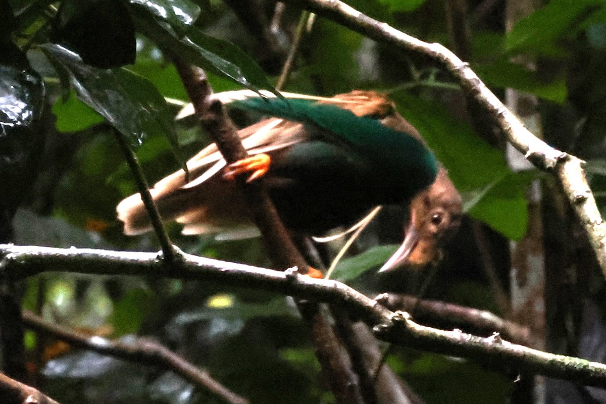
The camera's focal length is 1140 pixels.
Input: What's the standardwing bird-of-paradise's width in cm? Format: JSON
Output: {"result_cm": 8.7}
Input: If I'm looking through this camera, how far away is the standardwing bird-of-paradise in cm? Format: JSON
Output: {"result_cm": 74.0}
